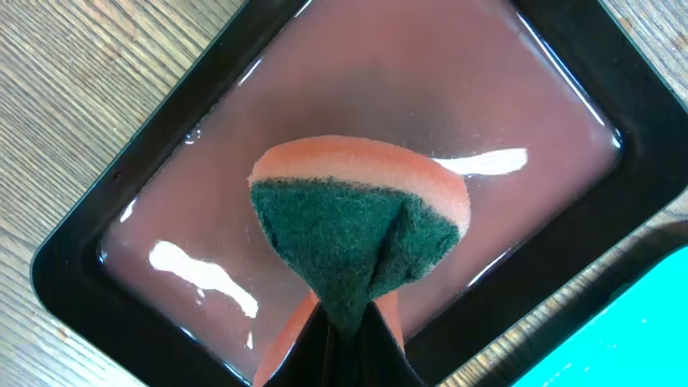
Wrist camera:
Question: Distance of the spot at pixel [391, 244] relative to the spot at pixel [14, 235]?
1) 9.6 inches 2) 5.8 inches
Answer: 1

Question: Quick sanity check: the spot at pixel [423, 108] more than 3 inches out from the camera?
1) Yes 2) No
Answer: 1

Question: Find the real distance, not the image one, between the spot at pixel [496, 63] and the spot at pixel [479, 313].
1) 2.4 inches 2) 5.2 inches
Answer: 2

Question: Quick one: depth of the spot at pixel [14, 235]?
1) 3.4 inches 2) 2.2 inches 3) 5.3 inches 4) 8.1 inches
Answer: 4

